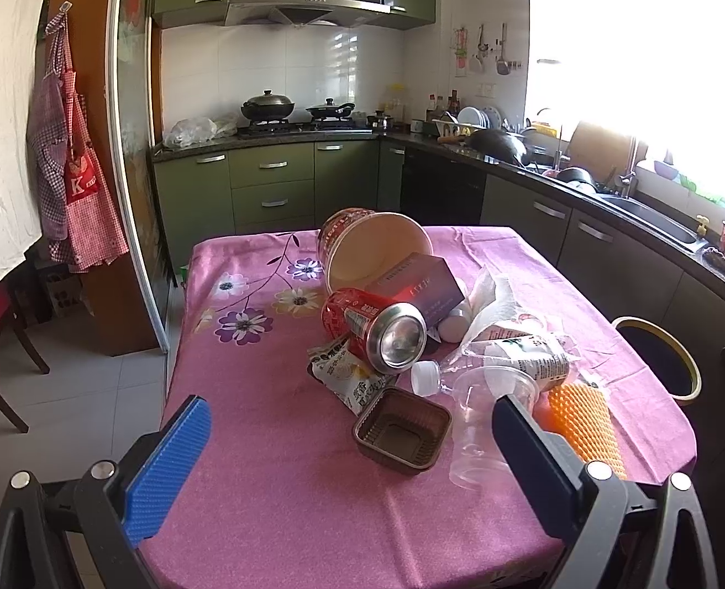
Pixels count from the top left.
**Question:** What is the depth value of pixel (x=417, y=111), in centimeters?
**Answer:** That's 214.2 centimeters.

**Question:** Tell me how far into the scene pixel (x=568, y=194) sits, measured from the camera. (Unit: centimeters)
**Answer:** 87.7 centimeters, roughly.

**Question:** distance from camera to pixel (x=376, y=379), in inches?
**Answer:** Its depth is about 11.5 inches.

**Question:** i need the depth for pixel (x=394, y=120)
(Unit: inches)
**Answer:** The depth is 89.6 inches.

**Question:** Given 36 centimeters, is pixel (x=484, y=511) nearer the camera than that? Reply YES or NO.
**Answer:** YES

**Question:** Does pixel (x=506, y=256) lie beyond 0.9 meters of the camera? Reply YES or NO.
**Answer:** NO

